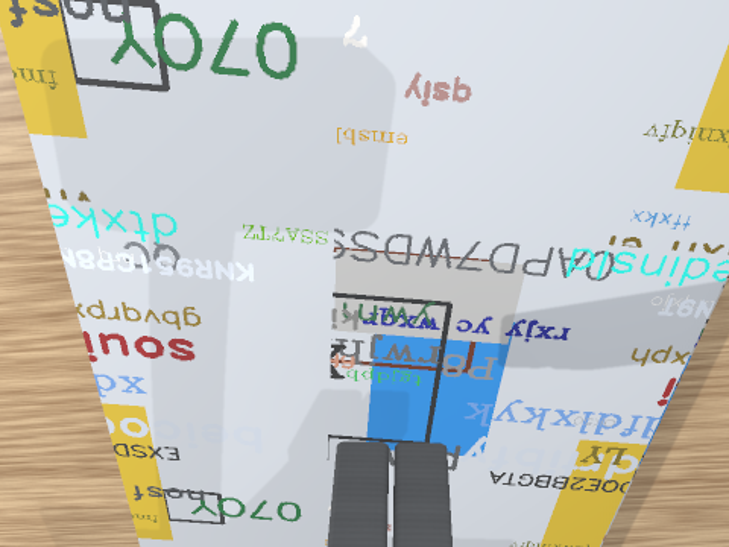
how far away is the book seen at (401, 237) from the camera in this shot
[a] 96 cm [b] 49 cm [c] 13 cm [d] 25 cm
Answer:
[c]
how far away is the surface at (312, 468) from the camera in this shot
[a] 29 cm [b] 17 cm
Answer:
[b]
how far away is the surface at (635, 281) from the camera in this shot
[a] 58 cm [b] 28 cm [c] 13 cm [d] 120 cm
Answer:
[c]
